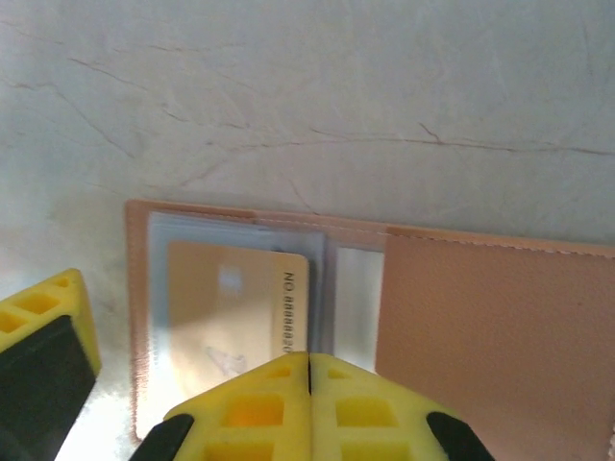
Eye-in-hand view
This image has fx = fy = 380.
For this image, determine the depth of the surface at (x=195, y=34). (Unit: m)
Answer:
About 0.130 meters from the camera.
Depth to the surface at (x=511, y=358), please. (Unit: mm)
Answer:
I'd say 98 millimeters.
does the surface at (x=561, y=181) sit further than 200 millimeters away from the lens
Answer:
no
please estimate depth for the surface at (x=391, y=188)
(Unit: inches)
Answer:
It's 4.2 inches away.
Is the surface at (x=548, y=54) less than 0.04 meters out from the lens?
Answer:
no
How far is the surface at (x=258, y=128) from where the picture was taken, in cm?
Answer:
It's roughly 12.3 centimeters from the lens.
